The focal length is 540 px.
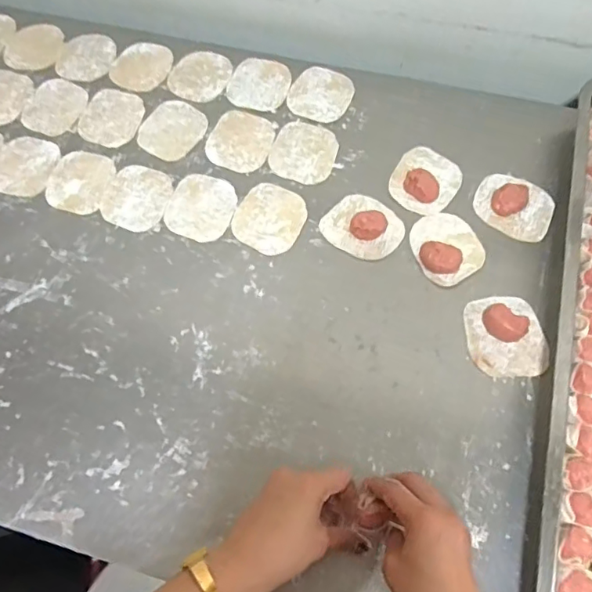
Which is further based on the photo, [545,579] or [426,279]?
[426,279]

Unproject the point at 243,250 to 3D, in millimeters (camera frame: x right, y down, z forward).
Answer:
(-57, -50, 582)

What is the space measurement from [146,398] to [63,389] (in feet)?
0.276

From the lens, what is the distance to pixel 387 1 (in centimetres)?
62.9

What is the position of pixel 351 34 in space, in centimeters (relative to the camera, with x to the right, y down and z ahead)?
(7.0, -33.4, 68.4)

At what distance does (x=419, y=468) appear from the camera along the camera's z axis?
0.486m

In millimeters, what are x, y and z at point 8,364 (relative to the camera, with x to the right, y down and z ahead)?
(-291, 69, 543)

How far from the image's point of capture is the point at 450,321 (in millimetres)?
542

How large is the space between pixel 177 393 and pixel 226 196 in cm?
22.9

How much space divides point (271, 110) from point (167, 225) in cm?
19.6

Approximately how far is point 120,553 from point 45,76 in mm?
583

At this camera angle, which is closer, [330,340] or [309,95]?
[330,340]

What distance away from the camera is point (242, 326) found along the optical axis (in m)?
0.547

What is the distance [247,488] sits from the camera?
0.485 meters

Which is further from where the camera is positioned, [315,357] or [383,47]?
[383,47]

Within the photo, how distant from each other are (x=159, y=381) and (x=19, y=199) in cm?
28.4

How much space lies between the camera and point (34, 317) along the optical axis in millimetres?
561

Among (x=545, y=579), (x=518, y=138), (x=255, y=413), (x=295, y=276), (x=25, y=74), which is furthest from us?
(x=25, y=74)

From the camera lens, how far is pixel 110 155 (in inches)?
25.40

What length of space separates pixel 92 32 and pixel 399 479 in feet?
2.244

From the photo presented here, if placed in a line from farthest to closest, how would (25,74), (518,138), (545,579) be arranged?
(25,74), (518,138), (545,579)

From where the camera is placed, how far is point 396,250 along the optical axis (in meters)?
0.574

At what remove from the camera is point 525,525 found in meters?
0.468
